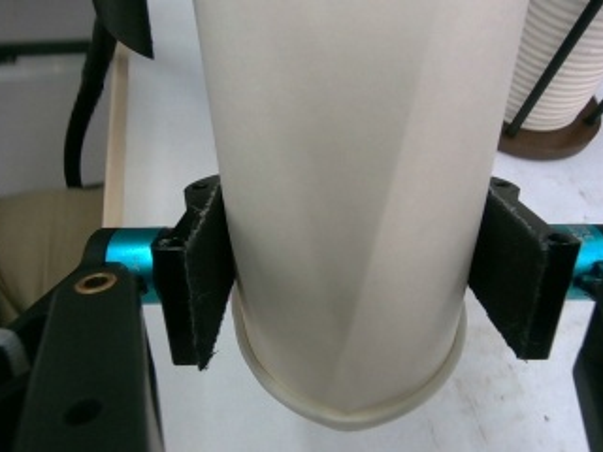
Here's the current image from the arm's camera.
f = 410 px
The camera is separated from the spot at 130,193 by 10.4 in.
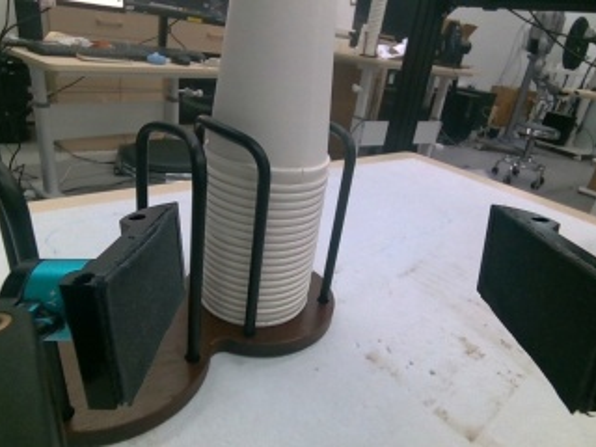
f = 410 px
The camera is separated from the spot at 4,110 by 86.5 in.
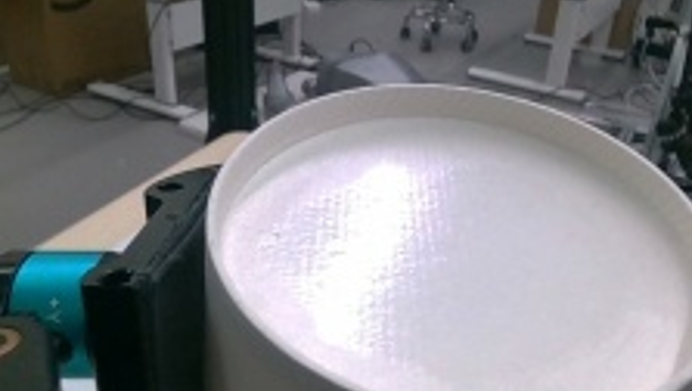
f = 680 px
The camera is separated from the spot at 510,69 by 117.0 in.
